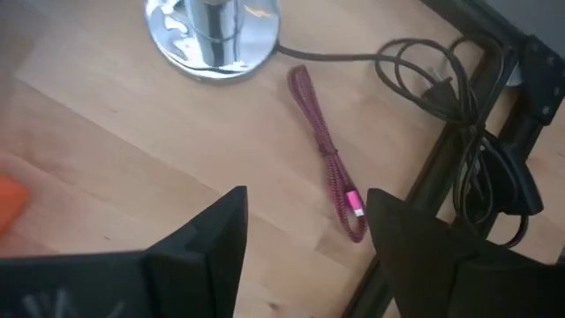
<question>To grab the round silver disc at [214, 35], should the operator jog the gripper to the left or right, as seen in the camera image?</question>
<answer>Left</answer>
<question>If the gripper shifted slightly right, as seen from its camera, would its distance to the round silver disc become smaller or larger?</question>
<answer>Larger</answer>
